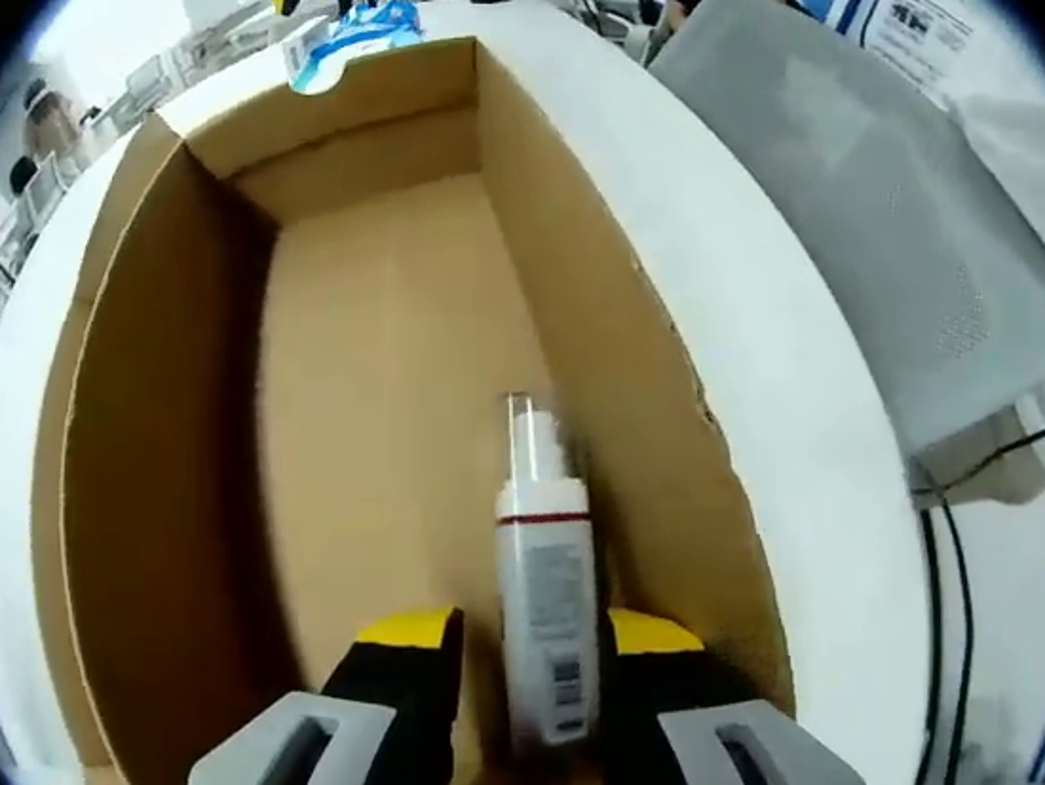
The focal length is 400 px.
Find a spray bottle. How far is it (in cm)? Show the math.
Location: (546, 552)
Endpoints: (498, 575), (593, 568)
Apparent size = √((593 − 498)² + (575 − 568)²) = 95 px
Actual size ≈ 2.5 cm
Depth = focal length × actual size ÷ apparent size = 400 × 2.5 ÷ 95 = 10.5 cm
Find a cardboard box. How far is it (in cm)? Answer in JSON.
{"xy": [323, 278], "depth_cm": 17.3}
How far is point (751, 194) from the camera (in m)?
0.22
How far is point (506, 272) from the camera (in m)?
0.18
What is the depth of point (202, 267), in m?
0.13
